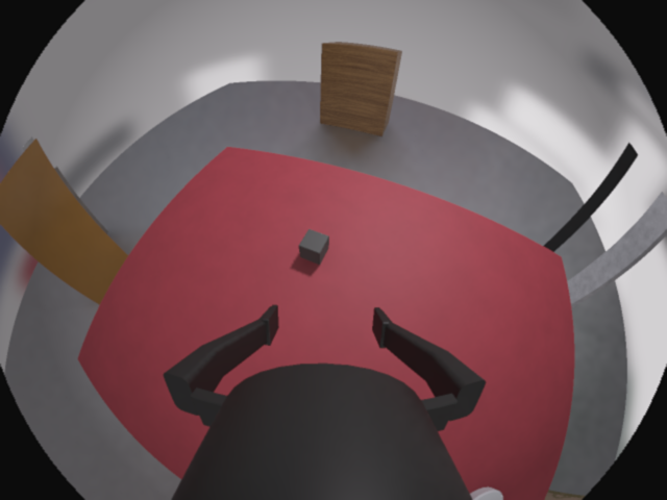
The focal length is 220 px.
(1) Where is the block relative to my fingertips, in my own frame?
Solution: Travel 17 mm to the left, 44 mm up and 142 mm forward.
(2) The surface at x=424, y=388: lateral and vertical shift needed to align the TCP?
Solution: Shift 125 mm to the right and 132 mm down.
(3) Is the surface at x=509, y=315 located on the left relative to the gripper in this image?
Solution: No
(4) Measured only along the gripper's pointing direction, how far away from the fingertips is the surface at x=424, y=388?
Solution: 49 mm more.
(5) Estimate the gripper-frame move that brings the fingertips to the surface at x=183, y=242.
Solution: 259 mm to the left, 50 mm up and 180 mm forward to get there.
(6) Along the gripper's forward direction, how far do the fingertips have left to the surface at x=509, y=315?
Solution: Estimated 103 mm.
